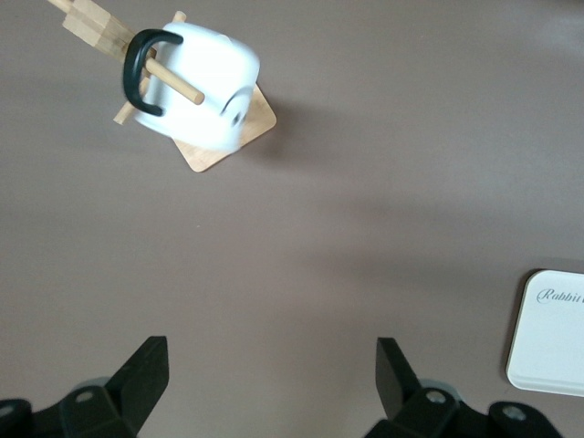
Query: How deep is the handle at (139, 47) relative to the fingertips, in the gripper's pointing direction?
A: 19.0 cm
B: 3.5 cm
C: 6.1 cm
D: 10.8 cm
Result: D: 10.8 cm
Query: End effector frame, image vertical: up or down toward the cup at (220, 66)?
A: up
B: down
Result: A: up
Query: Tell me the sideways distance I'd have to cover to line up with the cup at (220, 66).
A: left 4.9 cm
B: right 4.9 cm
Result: A: left 4.9 cm
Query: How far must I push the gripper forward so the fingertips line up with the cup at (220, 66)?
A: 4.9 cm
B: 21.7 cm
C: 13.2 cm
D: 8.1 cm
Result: C: 13.2 cm
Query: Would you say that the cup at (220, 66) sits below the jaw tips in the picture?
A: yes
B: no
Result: B: no
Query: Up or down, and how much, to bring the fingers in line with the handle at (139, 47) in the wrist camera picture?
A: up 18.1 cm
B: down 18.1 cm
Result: A: up 18.1 cm
